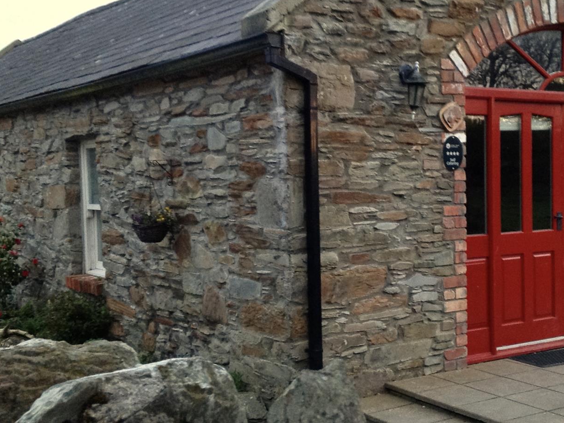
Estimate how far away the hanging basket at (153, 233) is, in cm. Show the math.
Opposite edges: (134, 231), (169, 229)
Real size ≈ 31.6 cm
Apparent size = √((169 − 134)² + (231 − 229)²) = 35 px
Focal length ≈ 790 px
Depth = focal length × real size ÷ apparent size = 790 × 31.6 ÷ 35 = 713.3 cm
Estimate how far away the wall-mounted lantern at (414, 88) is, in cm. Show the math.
Opposite edges: (405, 64), (419, 107)
Real size ≈ 36.0 cm
Apparent size = √((419 − 405)² + (107 − 64)²) = 45 px
Depth = focal length × real size ÷ apparent size = 790 × 36.0 ÷ 45 = 632.0 cm
